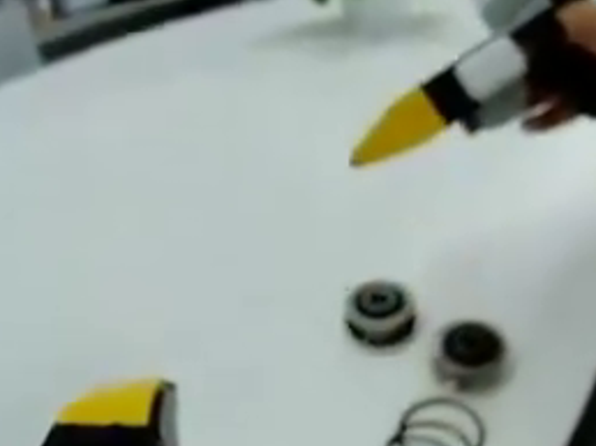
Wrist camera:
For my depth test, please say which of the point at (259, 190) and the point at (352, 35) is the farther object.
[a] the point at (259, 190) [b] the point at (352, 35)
[b]
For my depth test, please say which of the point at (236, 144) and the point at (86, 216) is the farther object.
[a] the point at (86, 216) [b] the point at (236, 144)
[b]
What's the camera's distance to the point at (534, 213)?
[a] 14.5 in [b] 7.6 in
[a]
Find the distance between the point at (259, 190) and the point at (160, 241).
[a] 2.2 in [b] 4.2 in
[b]
